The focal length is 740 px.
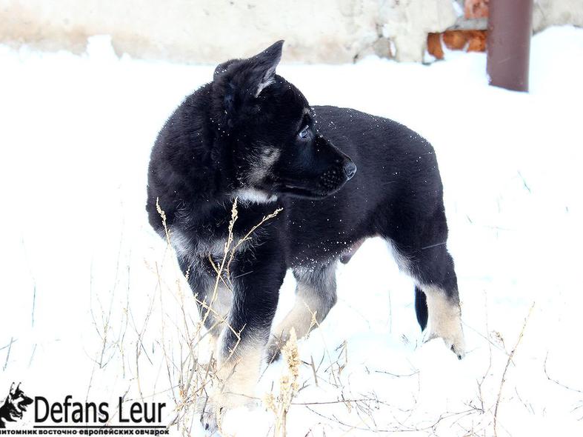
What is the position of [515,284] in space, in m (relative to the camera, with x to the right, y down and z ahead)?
(1.35, 0.40, 4.46)

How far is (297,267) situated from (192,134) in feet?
2.88

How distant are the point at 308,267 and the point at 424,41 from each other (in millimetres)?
3382

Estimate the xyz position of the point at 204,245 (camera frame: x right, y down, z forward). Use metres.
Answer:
(-0.36, 0.11, 3.09)

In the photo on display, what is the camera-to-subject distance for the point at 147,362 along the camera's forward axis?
10.7 ft

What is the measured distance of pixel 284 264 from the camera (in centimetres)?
320

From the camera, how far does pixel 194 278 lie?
3381 millimetres

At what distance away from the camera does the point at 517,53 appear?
598 cm

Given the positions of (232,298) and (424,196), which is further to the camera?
(424,196)

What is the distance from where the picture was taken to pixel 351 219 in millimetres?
3562

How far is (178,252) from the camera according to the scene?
3293 mm

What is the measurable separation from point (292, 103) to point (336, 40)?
3368 millimetres

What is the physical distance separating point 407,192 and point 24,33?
3.83m

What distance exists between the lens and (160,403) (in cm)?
272

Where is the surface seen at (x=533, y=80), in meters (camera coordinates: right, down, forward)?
(2.11, -1.20, 6.41)

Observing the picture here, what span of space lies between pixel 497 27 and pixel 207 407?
4.23 metres

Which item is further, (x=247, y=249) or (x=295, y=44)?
(x=295, y=44)

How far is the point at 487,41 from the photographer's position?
608 cm

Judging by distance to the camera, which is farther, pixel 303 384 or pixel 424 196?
pixel 424 196

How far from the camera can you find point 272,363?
3.66 metres

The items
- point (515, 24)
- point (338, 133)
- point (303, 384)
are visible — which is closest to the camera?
point (303, 384)

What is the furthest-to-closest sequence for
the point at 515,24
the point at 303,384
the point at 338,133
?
the point at 515,24, the point at 338,133, the point at 303,384

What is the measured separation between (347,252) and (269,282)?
0.82 metres
